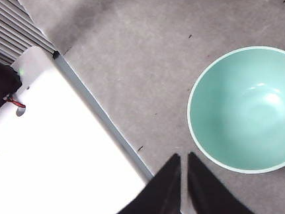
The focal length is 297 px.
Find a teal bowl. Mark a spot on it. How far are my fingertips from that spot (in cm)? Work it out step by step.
Where the fingertips would meet: pixel (184, 162), depth ≈ 12.3 cm
Teal bowl: pixel (254, 108), depth ≈ 32.4 cm
Forward = object depth − fingertip depth = 32.4 − 12.3 = 20.1 cm
Right of the fingertips ≈ 7.8 cm
Down from the fingertips ≈ -1.0 cm
Total distance = √(forward² + right² + down²) = √(20.1² + 7.8² + (-1.0)²) = 21.6 cm
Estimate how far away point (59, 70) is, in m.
0.468
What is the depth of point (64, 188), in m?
0.377
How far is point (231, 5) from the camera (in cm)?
38.9
